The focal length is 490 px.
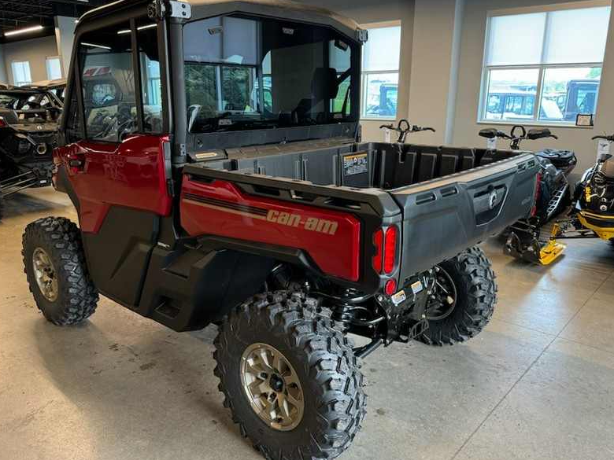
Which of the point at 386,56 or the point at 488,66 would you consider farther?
the point at 386,56

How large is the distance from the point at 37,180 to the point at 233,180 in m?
6.08

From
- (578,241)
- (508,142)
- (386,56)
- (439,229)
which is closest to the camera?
(439,229)

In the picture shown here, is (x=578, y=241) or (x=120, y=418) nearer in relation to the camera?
(x=120, y=418)

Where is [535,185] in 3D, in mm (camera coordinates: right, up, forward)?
(1345, 260, 2904)

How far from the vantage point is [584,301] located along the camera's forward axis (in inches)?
164

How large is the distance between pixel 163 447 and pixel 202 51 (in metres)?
2.00

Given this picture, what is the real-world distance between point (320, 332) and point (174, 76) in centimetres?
141

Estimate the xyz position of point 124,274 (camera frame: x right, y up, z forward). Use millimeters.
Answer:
(-1100, -266, 2968)

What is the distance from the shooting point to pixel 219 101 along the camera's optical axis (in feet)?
8.95

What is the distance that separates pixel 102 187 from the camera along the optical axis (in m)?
2.95

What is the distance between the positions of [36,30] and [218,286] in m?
21.4

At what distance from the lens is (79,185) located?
3.18 meters

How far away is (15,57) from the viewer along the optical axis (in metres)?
23.1

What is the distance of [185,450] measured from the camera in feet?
7.83

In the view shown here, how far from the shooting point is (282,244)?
81.0 inches

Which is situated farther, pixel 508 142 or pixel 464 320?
pixel 508 142

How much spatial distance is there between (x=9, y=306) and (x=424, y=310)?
338 cm

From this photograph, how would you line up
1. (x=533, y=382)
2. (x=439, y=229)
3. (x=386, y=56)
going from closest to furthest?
(x=439, y=229) < (x=533, y=382) < (x=386, y=56)

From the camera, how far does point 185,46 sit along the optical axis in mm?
2446

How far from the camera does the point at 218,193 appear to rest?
2.26 meters

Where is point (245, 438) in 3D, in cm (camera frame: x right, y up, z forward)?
(-31, -105, 247)

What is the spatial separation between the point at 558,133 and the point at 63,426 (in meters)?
8.69
